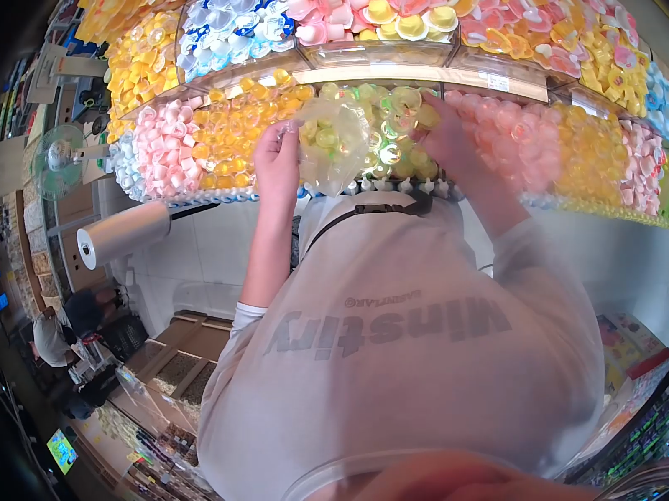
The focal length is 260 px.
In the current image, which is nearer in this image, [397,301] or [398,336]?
[398,336]

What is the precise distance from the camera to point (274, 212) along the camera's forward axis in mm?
341

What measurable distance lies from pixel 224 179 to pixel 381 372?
581 millimetres

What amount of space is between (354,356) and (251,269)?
9.23 inches

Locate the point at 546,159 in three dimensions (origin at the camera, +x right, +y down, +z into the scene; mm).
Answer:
(470, -212, 404)

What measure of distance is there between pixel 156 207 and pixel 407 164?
2.179 ft

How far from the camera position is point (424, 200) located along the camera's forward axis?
44.0 cm

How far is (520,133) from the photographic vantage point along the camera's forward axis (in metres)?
0.372

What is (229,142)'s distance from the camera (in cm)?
55.0

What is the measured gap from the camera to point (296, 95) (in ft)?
1.685

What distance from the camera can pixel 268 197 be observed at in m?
0.334

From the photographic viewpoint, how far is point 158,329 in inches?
77.31

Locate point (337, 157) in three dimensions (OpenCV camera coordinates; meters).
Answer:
(0.003, -0.204, 0.540)

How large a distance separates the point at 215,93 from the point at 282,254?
52.4cm

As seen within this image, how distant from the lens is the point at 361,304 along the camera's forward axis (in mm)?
258

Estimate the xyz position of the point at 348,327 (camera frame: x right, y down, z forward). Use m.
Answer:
(0.013, 0.072, 0.235)

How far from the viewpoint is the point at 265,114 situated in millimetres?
520

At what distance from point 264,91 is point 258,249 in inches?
15.75

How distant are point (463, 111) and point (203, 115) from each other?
654mm
